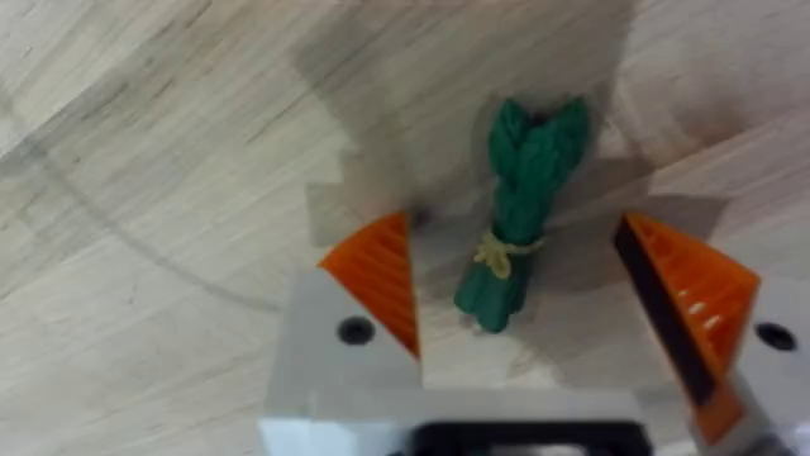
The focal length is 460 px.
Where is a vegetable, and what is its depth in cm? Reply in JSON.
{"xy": [519, 214], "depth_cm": 17.4}
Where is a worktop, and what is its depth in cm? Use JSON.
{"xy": [153, 190], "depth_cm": 19.7}
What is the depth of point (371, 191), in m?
0.195
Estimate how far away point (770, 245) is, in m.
0.202
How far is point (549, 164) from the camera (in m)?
0.181
